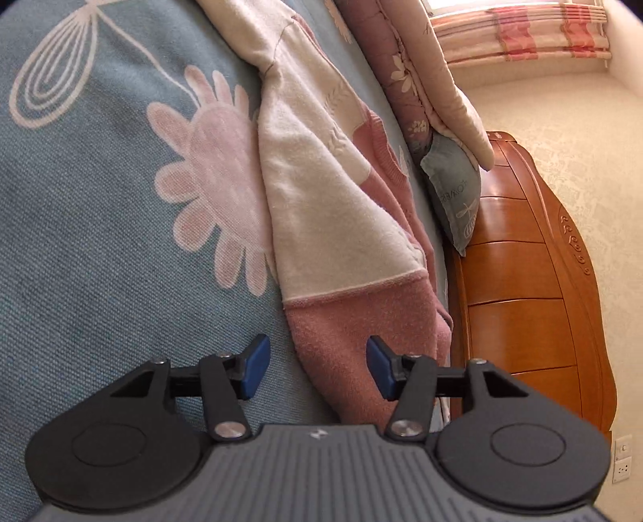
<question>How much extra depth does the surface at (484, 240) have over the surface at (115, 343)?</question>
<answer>My estimate is 0.966m.</answer>
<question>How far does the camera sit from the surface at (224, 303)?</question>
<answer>Roughly 0.137m.</answer>
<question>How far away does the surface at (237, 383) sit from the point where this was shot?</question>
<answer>That's 0.092m.</answer>
